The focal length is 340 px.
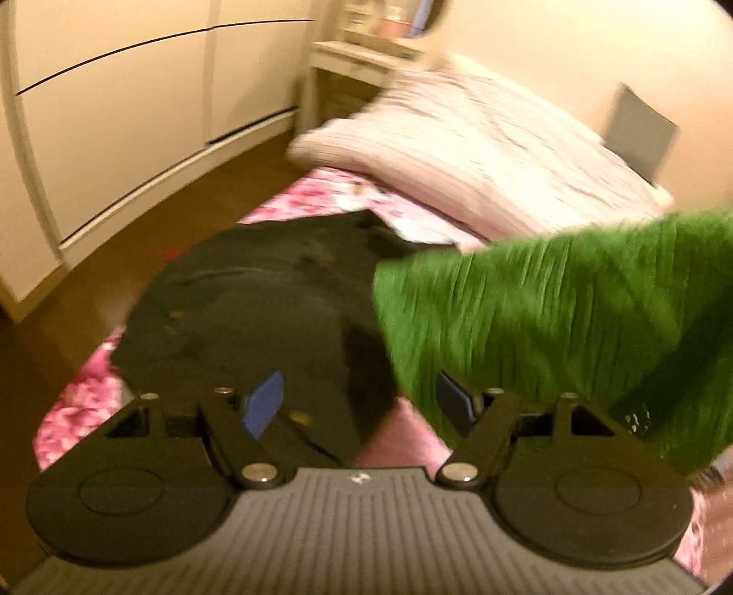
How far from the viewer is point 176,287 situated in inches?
18.16

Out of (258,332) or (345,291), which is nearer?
(258,332)

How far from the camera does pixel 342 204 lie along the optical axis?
786mm

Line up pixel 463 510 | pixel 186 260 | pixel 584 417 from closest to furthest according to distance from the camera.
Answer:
pixel 463 510, pixel 584 417, pixel 186 260

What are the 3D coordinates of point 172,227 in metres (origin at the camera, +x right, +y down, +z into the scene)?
(-0.801, -0.273, 1.290)

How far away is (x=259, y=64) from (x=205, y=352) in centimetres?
164.6

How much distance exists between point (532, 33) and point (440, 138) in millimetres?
1175

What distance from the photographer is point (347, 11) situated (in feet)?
4.87

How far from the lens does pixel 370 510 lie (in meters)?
0.05

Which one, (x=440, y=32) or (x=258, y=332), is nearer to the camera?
(x=258, y=332)

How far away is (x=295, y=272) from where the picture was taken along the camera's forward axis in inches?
20.04

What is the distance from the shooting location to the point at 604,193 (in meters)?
1.09

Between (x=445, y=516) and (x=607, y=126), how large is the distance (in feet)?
6.72

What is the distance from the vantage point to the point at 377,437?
1.532 feet

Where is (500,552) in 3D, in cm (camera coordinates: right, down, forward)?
(2.2, 4.1, 3.8)

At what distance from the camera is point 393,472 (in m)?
0.06

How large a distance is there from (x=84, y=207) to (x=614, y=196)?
211.3 cm

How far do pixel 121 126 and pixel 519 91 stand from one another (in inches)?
65.34

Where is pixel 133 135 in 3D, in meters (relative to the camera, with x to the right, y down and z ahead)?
(-0.879, -0.606, 1.012)

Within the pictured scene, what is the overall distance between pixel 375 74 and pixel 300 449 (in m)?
1.72

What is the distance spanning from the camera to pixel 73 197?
886 millimetres

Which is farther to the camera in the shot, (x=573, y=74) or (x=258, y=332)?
(x=573, y=74)

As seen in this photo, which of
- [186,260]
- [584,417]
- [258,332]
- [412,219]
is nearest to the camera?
[584,417]
